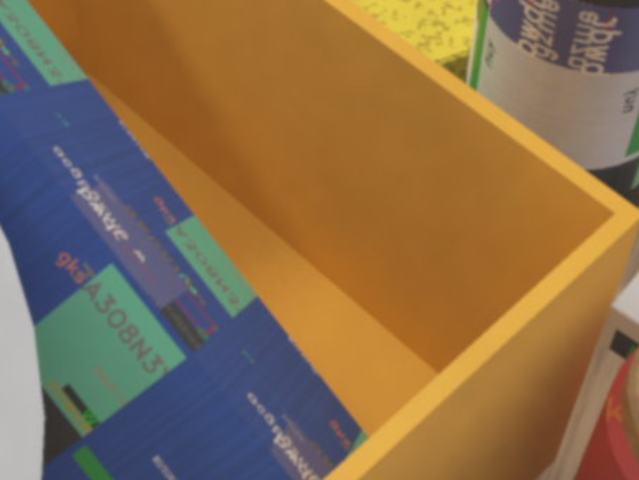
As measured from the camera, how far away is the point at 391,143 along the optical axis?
424 millimetres

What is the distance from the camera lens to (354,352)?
0.516 m

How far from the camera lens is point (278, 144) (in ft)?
1.618

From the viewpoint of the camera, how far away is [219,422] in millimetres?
315

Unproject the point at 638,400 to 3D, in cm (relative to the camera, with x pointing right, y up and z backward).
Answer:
(9.4, -4.7, -35.6)

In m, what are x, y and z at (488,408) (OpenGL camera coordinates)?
(0.050, -0.050, -0.358)

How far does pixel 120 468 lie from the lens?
1.063 ft

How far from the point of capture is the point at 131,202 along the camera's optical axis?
0.339 metres

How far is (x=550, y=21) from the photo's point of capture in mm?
434

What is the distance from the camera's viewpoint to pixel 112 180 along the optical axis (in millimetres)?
338

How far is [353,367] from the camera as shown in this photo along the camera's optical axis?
1.681ft
